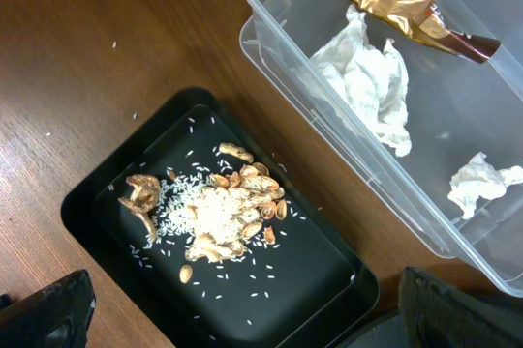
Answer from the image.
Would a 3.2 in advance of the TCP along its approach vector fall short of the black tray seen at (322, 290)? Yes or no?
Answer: yes
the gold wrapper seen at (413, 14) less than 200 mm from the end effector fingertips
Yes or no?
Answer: no
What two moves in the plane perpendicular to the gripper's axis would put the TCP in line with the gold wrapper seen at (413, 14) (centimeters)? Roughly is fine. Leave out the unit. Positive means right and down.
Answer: (15, -8)
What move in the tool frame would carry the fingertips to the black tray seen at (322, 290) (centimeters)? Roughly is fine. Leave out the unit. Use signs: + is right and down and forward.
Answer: (8, 18, 17)
